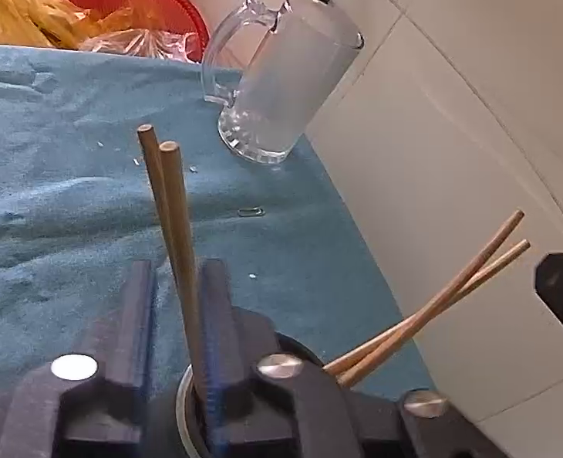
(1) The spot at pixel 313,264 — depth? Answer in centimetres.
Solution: Looks like 41.9cm.
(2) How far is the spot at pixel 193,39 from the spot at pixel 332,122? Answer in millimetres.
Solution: Close to 310mm.
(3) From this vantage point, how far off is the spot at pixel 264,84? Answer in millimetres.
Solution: It's 403mm away.
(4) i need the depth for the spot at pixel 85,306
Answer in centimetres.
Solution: About 28.5cm.
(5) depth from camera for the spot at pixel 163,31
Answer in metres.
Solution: Depth: 0.748m.
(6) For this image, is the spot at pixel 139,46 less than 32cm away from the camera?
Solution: No
